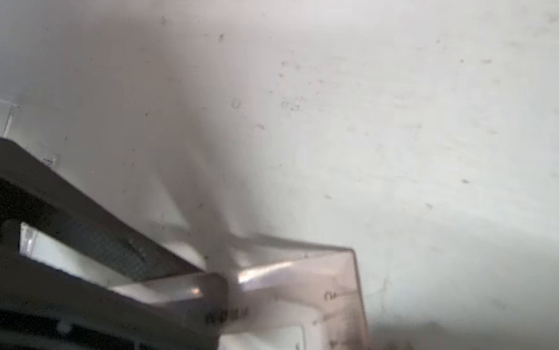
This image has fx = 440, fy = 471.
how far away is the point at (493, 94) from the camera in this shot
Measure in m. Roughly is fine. 0.08
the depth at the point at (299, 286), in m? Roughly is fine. 0.11
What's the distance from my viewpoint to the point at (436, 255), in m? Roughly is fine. 0.09
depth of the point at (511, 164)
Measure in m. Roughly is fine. 0.08
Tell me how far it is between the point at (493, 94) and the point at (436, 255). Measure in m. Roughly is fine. 0.03
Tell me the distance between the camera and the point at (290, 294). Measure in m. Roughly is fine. 0.11
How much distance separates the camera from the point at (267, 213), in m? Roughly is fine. 0.12
